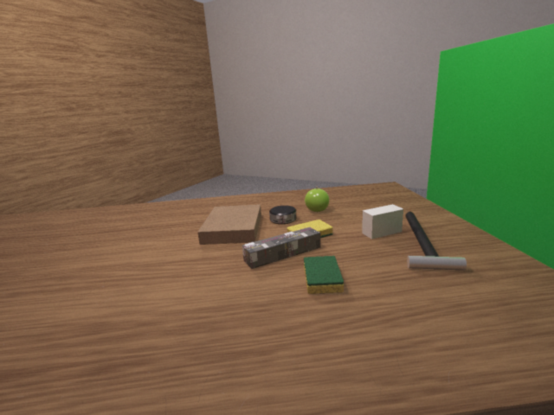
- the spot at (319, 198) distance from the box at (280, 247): 31.7cm.
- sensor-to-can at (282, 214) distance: 95.7cm.
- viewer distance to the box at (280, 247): 74.8cm.
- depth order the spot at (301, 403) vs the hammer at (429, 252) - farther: The hammer at (429, 252).
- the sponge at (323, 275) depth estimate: 63.7cm.
